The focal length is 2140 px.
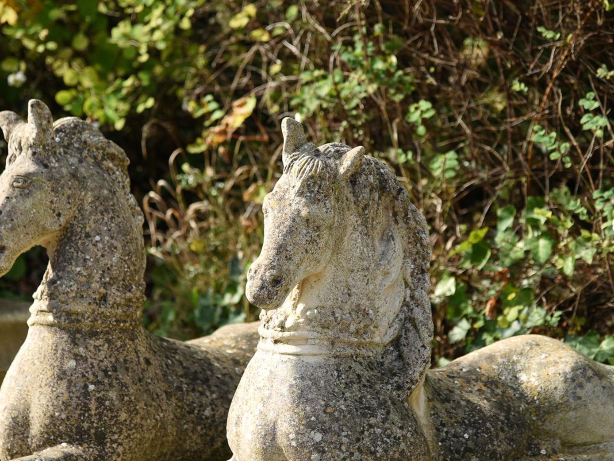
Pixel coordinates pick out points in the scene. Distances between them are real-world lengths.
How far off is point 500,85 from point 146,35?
103 inches

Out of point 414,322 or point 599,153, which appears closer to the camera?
point 414,322

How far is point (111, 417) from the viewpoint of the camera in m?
6.24

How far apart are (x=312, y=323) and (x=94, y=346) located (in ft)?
3.90

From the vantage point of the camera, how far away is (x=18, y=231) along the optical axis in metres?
6.06

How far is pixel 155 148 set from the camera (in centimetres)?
1302

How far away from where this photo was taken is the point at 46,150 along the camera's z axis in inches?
246

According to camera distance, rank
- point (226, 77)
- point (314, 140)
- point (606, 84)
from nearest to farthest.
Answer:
point (606, 84) < point (314, 140) < point (226, 77)

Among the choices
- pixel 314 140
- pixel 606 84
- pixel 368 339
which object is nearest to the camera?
pixel 368 339

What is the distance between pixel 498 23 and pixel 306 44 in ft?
4.73

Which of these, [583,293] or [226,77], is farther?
[226,77]

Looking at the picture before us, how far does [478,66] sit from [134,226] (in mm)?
3217

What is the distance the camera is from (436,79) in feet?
31.6

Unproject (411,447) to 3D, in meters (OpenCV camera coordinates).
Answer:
(0.26, 0.55, 5.40)

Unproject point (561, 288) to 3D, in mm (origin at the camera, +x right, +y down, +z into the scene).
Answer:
(1041, 237, 8755)

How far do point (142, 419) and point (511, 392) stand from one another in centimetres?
110

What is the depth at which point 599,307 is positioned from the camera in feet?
28.4

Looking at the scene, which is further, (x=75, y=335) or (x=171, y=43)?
(x=171, y=43)

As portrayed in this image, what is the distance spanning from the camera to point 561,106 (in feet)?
28.6

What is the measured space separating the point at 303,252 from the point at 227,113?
6700 millimetres

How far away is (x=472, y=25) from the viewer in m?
8.97

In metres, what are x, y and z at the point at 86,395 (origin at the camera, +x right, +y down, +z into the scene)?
(-0.64, 0.48, 6.18)

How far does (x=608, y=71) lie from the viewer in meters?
8.09
